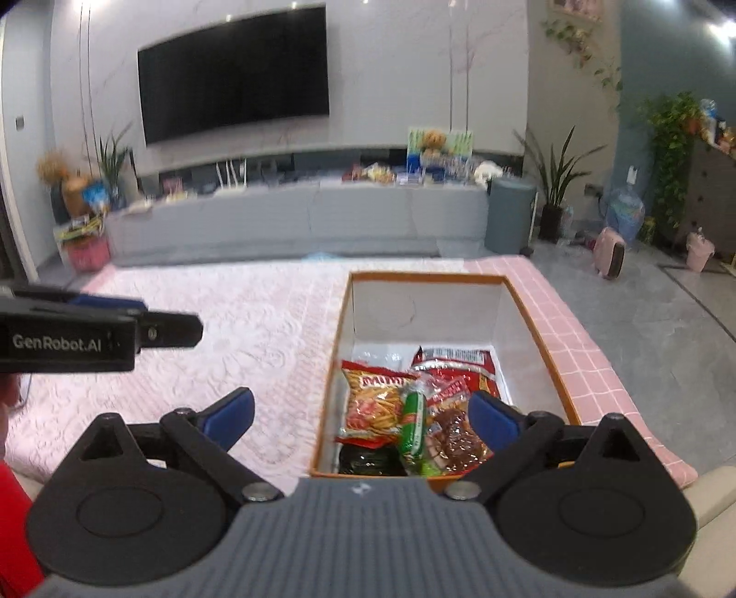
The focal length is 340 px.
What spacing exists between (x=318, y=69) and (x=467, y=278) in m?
1.64

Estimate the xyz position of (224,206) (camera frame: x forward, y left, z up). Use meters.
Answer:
(1.745, 0.778, 0.588)

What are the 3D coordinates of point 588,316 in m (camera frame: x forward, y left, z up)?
(1.215, -0.923, -0.018)

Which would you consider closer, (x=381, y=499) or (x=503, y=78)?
(x=381, y=499)

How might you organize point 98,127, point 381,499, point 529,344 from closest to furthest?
point 381,499
point 529,344
point 98,127

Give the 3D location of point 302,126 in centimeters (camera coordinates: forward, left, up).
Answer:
(173.0, 35.3, 104.7)

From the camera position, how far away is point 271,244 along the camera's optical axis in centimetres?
187.3

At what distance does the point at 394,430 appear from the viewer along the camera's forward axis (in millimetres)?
310

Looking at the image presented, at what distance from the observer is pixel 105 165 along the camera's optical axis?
5.463 feet

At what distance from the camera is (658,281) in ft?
4.79

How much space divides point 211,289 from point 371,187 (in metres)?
1.26

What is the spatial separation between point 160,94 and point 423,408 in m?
2.19

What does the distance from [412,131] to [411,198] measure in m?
0.42

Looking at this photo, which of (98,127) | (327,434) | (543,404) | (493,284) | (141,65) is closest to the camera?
(327,434)

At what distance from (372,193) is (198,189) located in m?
1.08

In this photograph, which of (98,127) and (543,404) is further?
(98,127)

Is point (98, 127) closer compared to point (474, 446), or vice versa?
point (474, 446)

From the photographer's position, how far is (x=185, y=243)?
1.86 meters

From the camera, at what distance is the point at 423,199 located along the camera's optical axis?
5.656ft

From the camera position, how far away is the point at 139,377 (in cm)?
43.1

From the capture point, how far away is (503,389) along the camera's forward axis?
0.41 m

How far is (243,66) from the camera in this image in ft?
4.69

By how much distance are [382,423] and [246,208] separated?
172.7 cm
